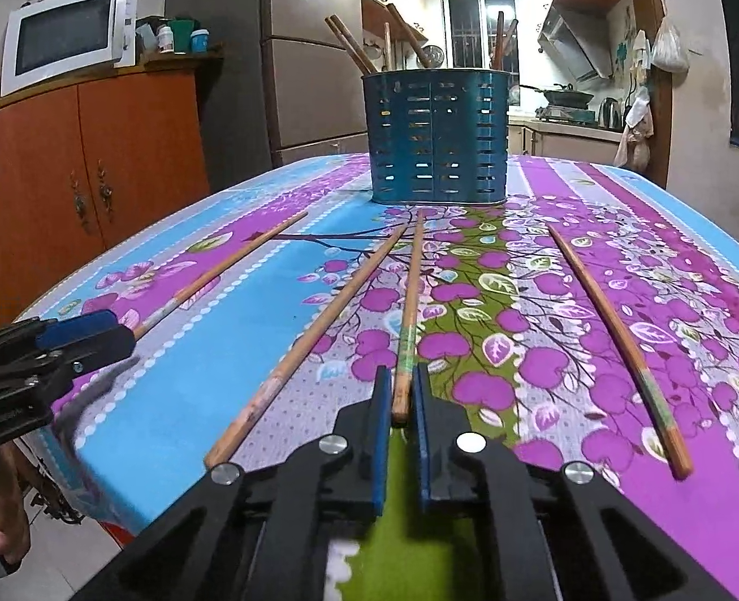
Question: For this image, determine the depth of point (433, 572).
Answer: approximately 0.070 m

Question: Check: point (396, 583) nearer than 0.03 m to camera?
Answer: nope

